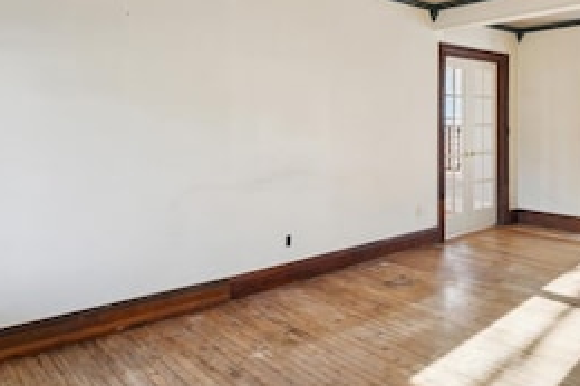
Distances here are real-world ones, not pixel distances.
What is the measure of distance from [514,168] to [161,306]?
15.5 feet

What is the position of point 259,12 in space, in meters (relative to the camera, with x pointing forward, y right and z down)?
(4.10, -0.22, -1.47)

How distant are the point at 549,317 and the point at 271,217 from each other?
86.3 inches

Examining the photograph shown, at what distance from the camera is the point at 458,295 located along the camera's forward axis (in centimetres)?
414

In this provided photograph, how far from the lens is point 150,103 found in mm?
3686

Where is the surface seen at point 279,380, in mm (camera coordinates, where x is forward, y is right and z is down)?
(3006, -26, 959)

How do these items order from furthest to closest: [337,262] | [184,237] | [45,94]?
[337,262]
[184,237]
[45,94]

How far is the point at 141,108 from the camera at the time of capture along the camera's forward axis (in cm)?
365

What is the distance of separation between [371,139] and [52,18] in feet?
9.51

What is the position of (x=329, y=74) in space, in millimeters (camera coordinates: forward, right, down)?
(4602, 372, -1087)

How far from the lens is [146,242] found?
3.80 metres

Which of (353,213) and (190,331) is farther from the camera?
(353,213)

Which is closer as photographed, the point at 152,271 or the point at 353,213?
the point at 152,271

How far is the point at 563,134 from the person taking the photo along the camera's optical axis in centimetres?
606

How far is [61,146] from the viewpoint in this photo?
11.1ft

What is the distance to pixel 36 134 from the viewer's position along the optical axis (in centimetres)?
330

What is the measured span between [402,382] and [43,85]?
8.76 ft

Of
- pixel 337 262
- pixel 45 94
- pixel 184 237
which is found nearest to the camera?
pixel 45 94

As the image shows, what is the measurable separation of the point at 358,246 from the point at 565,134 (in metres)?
3.10

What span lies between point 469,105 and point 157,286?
409 cm

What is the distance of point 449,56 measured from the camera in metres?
5.72

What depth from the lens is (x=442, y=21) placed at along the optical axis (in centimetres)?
529
